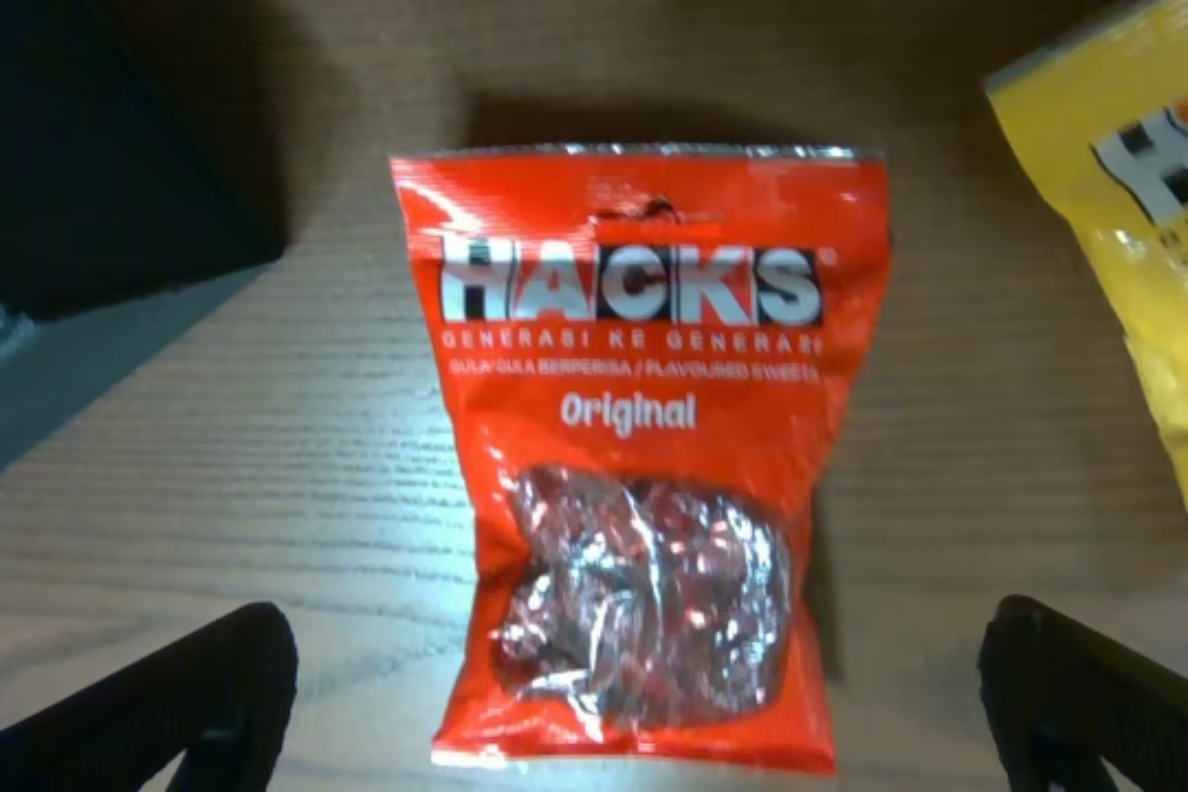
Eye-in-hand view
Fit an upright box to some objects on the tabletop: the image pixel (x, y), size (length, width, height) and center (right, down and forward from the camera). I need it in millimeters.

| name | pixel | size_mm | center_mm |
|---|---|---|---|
| red candy packet | [650, 359] | [157, 107, 35] | [13, 21, 179] |

